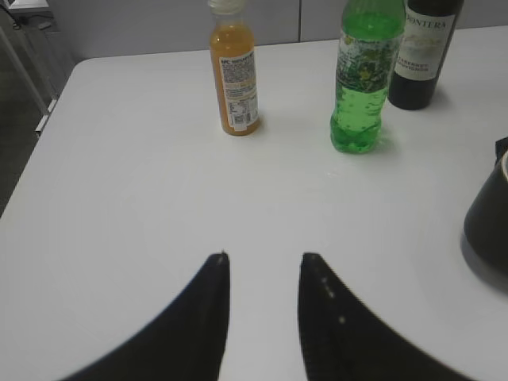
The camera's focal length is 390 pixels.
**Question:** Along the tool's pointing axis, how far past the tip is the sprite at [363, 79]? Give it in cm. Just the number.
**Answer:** 31.9

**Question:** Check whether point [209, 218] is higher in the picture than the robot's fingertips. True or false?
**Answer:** true

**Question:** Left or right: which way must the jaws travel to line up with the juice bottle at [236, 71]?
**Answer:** left

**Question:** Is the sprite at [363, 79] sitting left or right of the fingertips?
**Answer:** right

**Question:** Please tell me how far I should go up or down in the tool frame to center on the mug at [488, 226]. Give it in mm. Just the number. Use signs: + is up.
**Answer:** -81

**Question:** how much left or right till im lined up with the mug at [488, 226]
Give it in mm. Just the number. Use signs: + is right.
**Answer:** 192

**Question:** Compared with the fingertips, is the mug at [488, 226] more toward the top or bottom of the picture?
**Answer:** top

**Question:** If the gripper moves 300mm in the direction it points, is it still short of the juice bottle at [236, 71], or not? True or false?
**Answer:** true

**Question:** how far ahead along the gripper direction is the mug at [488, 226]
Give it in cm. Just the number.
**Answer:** 19.7

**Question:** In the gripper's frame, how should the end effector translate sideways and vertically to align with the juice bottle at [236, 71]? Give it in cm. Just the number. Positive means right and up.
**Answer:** [-2.7, 3.2]

